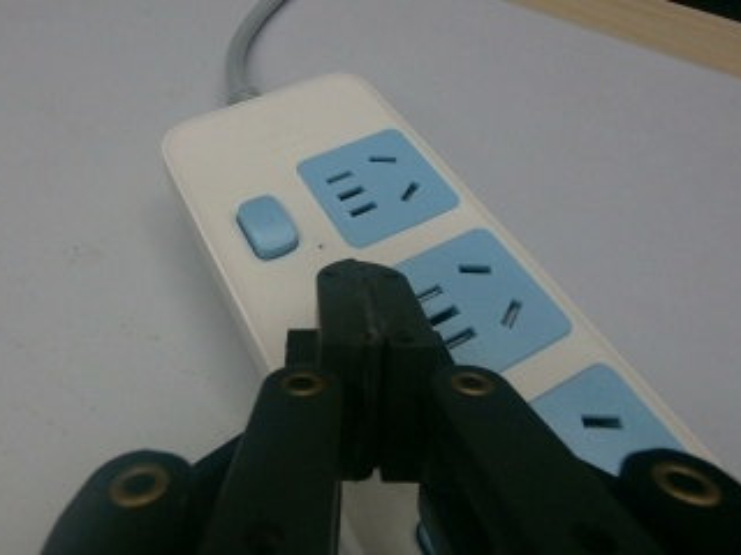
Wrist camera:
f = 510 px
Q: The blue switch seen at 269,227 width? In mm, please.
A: 12
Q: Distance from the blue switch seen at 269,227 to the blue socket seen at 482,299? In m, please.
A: 0.054
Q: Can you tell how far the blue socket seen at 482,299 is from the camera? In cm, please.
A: 11.6
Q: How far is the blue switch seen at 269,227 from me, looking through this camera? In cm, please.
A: 12.5
